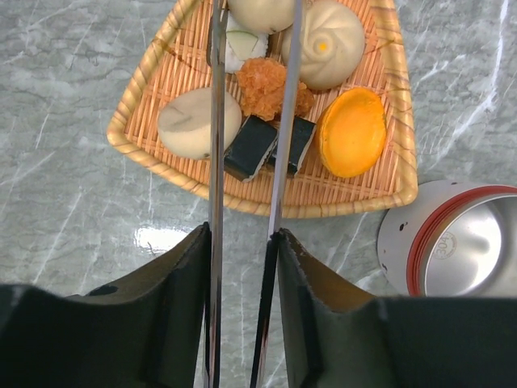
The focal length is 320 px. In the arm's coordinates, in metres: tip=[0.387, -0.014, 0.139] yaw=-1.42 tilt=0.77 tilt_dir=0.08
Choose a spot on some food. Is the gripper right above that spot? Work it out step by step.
Food: at (333, 40)
Going straight down, the gripper lands at: (242, 203)
Offset right in the image ≈ 0.060 m
Offset up in the image ≈ 0.113 m
Image right, in the arm's axes = (cos(yaw), sin(yaw)) = (cos(-1.42), sin(-1.42)) = (0.150, -0.989)
Image up, in the arm's axes = (-sin(yaw), cos(yaw)) = (0.989, 0.150)
Move = offset right * image right + offset up * image up = 0.060 * (0.150, -0.989) + 0.113 * (0.989, 0.150) = (0.121, -0.042) m
Target = tip + move = (0.387, -0.014) + (0.121, -0.042) = (0.508, -0.056) m
Length of the move = sqrt(0.121^2 + (-0.042)^2) = 0.128 m
Lined up (within 0.02 m)? 0.128 >= 0.02, so no
